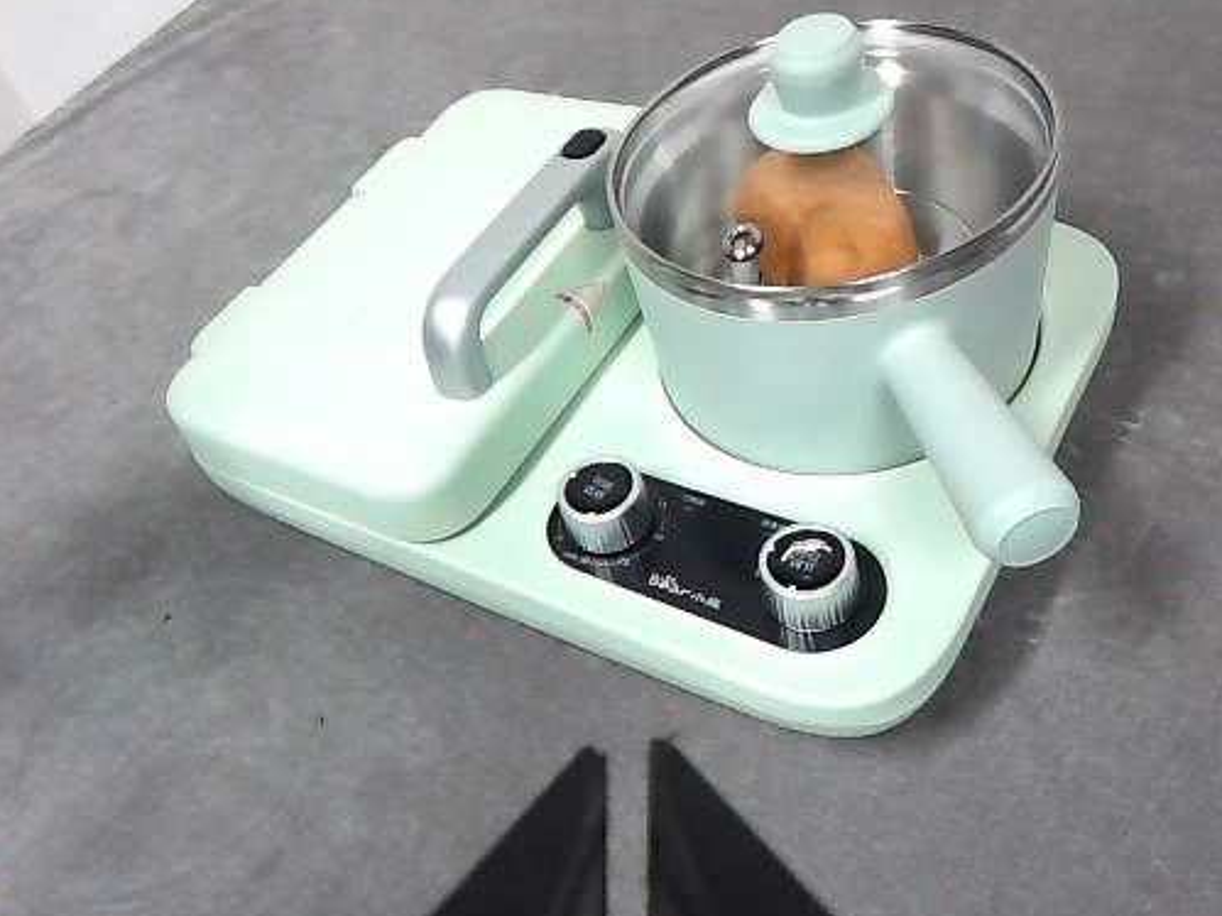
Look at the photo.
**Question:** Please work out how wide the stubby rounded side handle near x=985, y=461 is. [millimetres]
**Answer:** About 28 mm.

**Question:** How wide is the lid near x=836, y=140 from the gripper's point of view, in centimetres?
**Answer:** About 4.5 cm.

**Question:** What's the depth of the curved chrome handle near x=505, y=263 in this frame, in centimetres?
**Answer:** About 42.6 cm.

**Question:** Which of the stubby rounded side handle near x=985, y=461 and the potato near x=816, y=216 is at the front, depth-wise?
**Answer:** The stubby rounded side handle.

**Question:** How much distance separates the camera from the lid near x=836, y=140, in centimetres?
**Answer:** About 37.8 cm.

